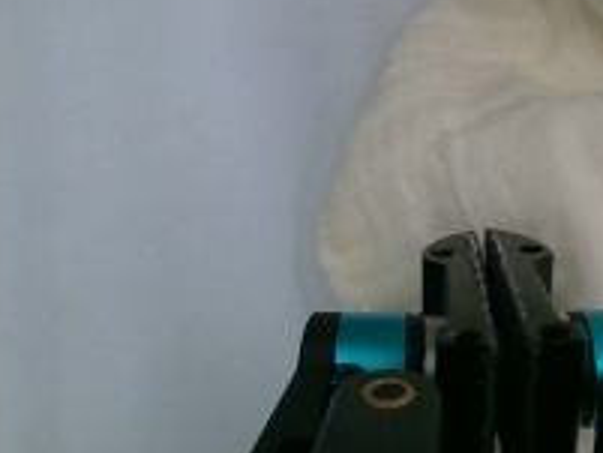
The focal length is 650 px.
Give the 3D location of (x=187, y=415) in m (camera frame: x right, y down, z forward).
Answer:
(-0.019, 0.033, 0.116)

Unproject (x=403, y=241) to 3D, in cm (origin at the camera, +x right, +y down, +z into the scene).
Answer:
(1.7, 0.3, 10.8)

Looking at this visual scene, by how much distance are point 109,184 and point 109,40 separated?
4.1 centimetres

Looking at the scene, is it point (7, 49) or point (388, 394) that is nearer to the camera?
point (388, 394)

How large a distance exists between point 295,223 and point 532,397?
2.67 inches

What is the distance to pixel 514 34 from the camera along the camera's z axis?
138 mm

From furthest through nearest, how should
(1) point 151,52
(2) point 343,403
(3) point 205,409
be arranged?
(1) point 151,52 > (3) point 205,409 > (2) point 343,403

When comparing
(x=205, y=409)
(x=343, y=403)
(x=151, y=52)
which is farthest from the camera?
(x=151, y=52)

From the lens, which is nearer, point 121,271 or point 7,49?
point 121,271

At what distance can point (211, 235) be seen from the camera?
13.3cm

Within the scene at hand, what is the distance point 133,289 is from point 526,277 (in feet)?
0.26

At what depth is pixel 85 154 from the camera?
0.495 ft

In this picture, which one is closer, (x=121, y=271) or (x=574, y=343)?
(x=574, y=343)

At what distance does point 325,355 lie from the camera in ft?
0.26

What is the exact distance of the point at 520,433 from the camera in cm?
7.3

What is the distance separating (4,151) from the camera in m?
0.16

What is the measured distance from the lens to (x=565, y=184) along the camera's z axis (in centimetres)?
11.8

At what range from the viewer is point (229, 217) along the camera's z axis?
13.4 centimetres

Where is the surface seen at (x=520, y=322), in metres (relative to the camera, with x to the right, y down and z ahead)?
(0.026, 0.012, 0.075)

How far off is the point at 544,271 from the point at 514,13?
7.5 centimetres

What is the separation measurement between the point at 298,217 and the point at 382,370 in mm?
63

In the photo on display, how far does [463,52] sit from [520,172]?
38 millimetres

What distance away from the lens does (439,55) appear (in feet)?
0.46
